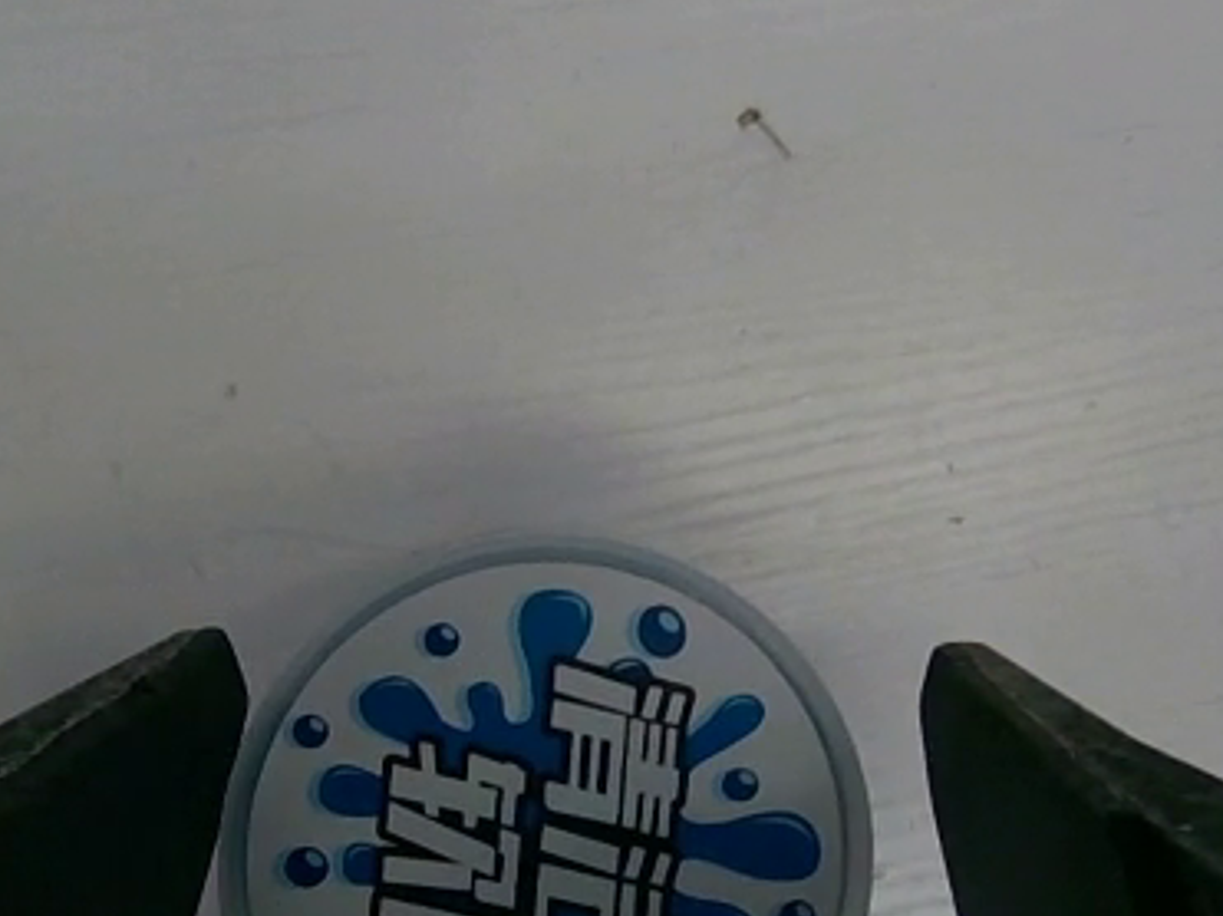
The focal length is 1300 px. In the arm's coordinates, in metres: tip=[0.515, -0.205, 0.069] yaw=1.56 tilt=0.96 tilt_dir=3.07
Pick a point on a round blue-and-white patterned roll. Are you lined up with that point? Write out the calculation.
Round blue-and-white patterned roll: pixel (542, 858)
Where the gripper would land if lowered vertically: (574, 668)
Error right in the picture ≈ -0.005 m
Error up in the picture ≈ -0.018 m
Picture right, in the arm's axes = (cos(yaw), sin(yaw)) = (cos(1.56), sin(1.56)) = (0.011, 1.000)
Picture up, in the arm's axes = (-sin(yaw), cos(yaw)) = (-1.000, 0.011)
Move = error right * picture right + error up * picture up = -0.005 * (0.011, 1.000) + (-0.018) * (-1.000, 0.011) = (0.018, -0.005) m
Goal = tip + move = (0.515, -0.205) + (0.018, -0.005) = (0.533, -0.210) m
Distance to move = sqrt(0.018^2 + (-0.005)^2) = 0.019 m
Lined up (within 0.02 m)? 0.019 < 0.02, so yes
